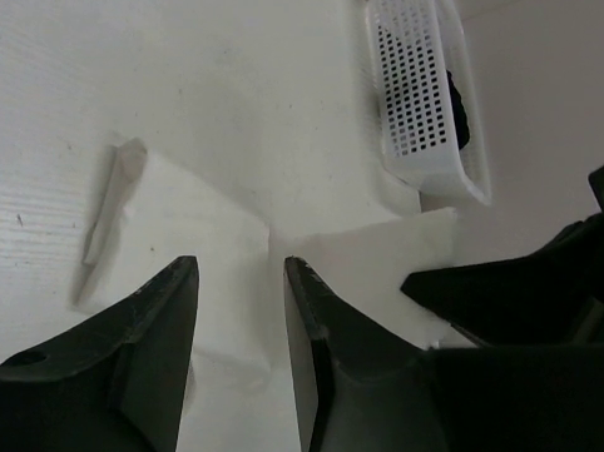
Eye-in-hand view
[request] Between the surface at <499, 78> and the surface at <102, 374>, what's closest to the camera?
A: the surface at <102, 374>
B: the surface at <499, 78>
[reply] A
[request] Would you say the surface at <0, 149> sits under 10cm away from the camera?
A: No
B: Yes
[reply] A
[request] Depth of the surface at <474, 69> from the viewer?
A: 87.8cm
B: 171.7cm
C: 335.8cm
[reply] A
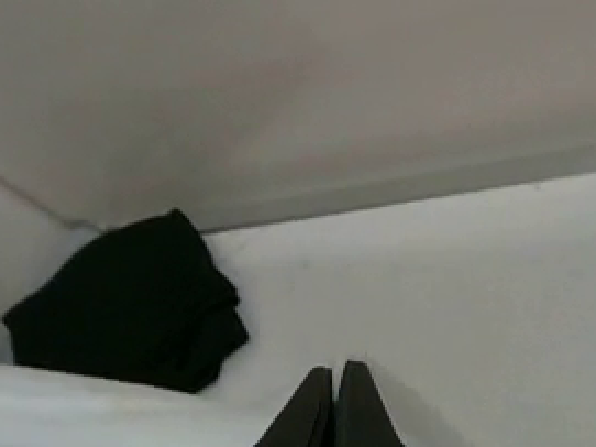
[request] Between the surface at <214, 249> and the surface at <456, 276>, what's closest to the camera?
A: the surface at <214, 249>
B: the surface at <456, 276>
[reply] B
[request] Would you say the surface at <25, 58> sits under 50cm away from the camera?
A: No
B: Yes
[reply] A
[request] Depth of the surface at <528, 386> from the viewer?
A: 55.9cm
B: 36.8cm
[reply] A
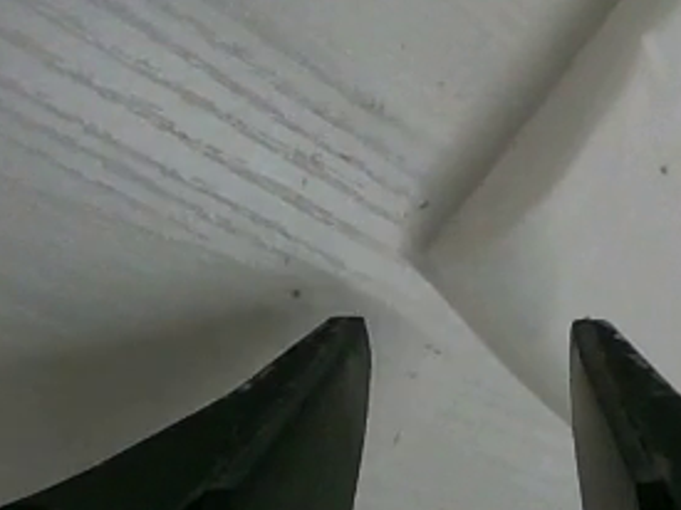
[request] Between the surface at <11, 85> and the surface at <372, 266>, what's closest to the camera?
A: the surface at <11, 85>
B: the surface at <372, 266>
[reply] A
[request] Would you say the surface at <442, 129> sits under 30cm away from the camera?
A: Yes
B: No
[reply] A
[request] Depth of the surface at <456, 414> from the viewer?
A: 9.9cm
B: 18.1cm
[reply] B
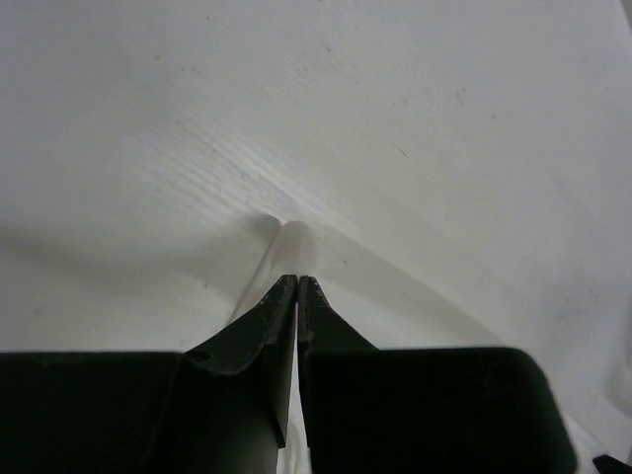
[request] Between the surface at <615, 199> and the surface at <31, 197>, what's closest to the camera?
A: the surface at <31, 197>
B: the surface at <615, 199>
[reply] A
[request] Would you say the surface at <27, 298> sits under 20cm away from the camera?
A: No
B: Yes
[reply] B
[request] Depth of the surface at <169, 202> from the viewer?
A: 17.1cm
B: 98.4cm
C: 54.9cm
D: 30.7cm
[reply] A
